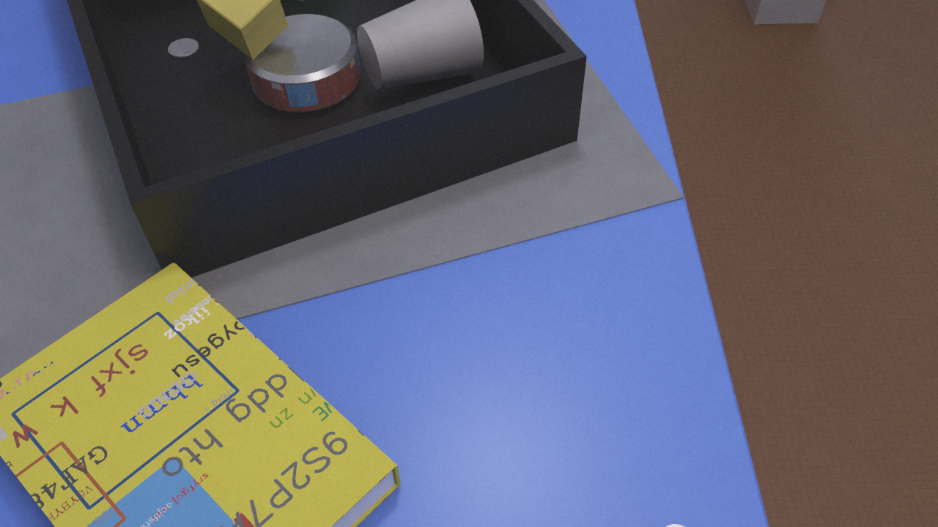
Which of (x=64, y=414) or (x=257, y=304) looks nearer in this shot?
(x=64, y=414)

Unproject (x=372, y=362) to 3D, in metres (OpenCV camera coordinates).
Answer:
(-0.057, 0.059, 0.491)

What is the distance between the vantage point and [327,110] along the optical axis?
0.629 m

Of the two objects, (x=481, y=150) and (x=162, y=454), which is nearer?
(x=162, y=454)

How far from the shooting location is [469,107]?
535 mm

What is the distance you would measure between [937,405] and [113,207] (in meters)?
1.221

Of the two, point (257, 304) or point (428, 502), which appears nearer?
point (428, 502)

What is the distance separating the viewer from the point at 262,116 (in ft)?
2.054

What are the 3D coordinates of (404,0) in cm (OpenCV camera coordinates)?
(-5.6, -22.9, 72.1)

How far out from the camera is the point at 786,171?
160.4cm

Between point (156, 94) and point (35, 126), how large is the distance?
91 mm

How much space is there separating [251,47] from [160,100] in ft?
0.310

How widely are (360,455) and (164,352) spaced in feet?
0.435

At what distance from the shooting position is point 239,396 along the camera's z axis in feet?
1.472

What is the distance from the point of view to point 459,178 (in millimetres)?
580

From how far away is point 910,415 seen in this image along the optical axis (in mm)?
1265

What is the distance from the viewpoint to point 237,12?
1.905 feet
